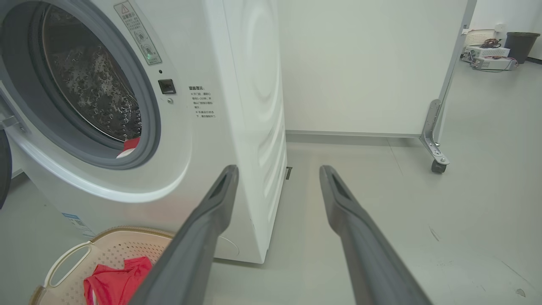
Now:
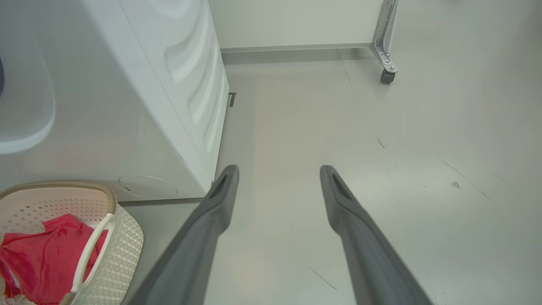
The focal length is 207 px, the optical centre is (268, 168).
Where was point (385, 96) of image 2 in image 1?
[437, 186]
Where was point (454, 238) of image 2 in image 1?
out of view
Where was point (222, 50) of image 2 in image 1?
[285, 132]
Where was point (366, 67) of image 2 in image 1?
[415, 155]
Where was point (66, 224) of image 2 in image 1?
[142, 266]
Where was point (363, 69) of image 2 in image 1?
[413, 157]
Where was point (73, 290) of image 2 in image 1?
out of view
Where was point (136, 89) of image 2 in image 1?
[241, 176]
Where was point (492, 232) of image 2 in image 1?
out of view
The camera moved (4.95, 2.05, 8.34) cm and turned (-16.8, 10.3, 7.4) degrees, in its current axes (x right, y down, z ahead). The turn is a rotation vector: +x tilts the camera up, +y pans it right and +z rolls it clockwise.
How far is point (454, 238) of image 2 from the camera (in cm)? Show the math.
In image 1: out of view, so can't triangulate
Estimated depth ≈ 43.3 cm
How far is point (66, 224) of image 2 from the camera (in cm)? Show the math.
In image 1: (142, 266)
Lens distortion: too large to triangulate
Estimated depth ≈ 45.5 cm
